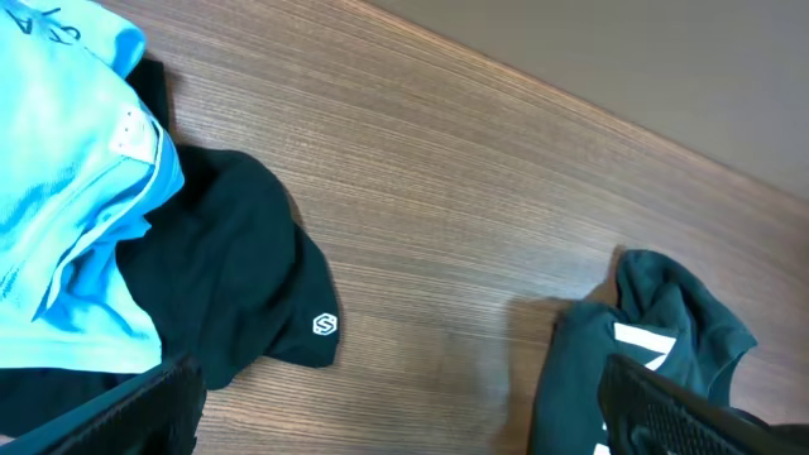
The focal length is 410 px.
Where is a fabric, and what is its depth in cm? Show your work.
Position in the image: (91, 168)
Opposite edges: (91, 52), (91, 369)
Span in the image = 369 − 52 = 317 px
Real span ≈ 17.9 cm
Depth = focal length × real span / span in the image = 410 × 17.9 / 317 = 23.2 cm
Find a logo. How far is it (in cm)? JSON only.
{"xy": [324, 324], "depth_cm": 31.3}
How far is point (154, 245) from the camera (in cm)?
25.6
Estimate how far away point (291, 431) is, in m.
0.31
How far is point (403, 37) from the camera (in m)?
0.40
